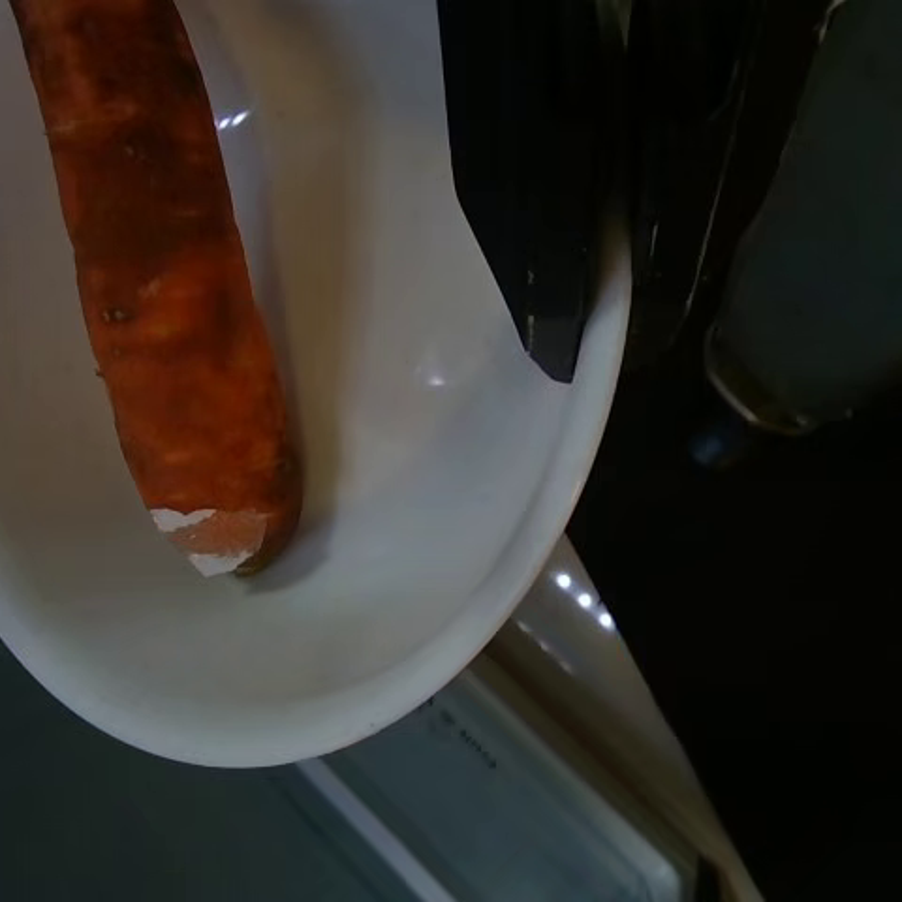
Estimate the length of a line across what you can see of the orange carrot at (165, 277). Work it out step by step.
Real span ~ 2.8 cm
Endpoints: (81, 299), (244, 257)
Span in the image = sqrt((244 - 81)**2 + (299 - 257)**2) = 168 px
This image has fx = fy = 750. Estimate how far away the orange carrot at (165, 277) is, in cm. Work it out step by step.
Distance = focal length * real span / span in the image = 750 * 2.8 / 168 = 12.5 cm
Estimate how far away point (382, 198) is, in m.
0.141
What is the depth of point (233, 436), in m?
0.132
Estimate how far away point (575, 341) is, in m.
0.082
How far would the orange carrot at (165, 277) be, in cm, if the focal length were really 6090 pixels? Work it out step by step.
Distance = focal length * real span / span in the image = 6090 * 2.8 / 168 = 101.5 cm
